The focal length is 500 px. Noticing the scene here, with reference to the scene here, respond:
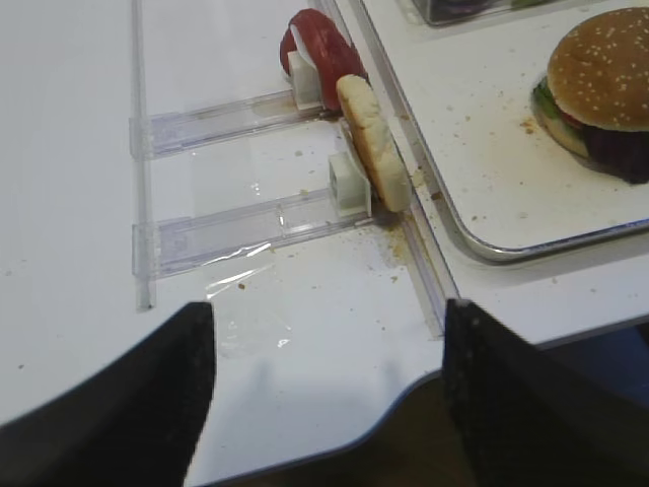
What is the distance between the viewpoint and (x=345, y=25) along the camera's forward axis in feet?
1.375

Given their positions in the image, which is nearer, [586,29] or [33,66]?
[586,29]

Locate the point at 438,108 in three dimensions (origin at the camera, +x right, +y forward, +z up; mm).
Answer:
(82, 360, 81)

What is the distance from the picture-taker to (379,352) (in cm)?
27.1

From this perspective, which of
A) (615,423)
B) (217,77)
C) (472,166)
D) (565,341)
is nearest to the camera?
(615,423)

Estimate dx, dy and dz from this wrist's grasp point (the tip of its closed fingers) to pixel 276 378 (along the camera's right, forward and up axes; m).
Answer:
(-0.027, 0.144, -0.056)

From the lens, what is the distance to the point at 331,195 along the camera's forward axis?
329 mm

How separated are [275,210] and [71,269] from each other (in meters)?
0.131

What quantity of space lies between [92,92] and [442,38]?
0.284m

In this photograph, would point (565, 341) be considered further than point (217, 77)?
No

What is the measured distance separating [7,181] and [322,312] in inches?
9.77

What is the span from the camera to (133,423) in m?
0.072

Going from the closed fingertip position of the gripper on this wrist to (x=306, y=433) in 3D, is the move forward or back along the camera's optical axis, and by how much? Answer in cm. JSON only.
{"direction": "forward", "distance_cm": 12.9}

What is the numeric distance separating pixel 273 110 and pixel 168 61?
10.7 centimetres

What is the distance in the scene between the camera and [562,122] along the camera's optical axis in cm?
33.0

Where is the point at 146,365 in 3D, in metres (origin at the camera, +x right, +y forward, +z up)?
(-0.031, 0.085, -0.025)

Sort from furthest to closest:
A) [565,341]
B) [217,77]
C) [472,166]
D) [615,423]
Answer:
[217,77]
[472,166]
[565,341]
[615,423]

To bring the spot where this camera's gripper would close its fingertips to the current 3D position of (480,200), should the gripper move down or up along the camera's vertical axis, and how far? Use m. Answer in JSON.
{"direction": "up", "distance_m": 0.041}

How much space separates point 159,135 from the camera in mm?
371

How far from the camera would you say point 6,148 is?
0.372 meters

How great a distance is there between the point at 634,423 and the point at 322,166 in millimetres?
292

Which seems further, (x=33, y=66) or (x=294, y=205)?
(x=33, y=66)

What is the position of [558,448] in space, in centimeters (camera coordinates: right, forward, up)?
(3.1, 6.7, -3.1)

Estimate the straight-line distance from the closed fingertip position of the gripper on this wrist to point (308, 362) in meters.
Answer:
0.157

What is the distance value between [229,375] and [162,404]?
191 millimetres

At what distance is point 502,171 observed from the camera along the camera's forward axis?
32.7 centimetres

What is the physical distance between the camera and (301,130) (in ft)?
1.207
